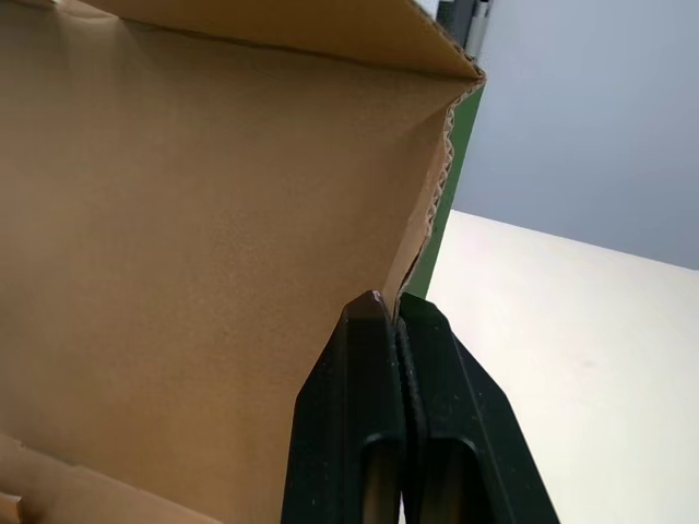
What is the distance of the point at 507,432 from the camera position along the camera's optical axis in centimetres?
6.1

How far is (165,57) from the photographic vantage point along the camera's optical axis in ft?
0.465

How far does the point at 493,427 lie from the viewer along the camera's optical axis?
61 mm

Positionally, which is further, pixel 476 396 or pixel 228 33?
pixel 228 33

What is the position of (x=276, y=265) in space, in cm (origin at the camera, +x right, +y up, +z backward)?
(-2.3, -0.1, -13.5)

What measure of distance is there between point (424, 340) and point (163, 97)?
12.7cm

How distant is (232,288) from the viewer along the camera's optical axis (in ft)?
0.467

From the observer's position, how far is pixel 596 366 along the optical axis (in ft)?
1.320

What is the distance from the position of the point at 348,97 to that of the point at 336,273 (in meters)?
0.050

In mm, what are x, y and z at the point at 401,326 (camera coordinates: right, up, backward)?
(9, -11, -75)

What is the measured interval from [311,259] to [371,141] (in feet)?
0.127

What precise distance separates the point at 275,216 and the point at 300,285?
0.074 feet

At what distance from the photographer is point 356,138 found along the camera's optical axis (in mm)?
123

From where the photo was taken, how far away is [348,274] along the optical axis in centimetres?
12.6

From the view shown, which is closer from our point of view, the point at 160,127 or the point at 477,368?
the point at 477,368

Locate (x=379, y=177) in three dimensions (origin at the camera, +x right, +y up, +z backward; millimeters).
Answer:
(8, 25, -122)

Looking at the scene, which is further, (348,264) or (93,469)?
(93,469)

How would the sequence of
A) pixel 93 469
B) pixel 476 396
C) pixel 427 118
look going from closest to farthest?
pixel 476 396, pixel 427 118, pixel 93 469

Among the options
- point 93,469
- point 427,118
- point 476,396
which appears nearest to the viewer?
point 476,396

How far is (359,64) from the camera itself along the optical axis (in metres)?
0.109

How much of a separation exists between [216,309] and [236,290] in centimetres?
1.1

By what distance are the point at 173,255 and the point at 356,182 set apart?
0.232 ft

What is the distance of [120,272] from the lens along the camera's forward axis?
0.519ft
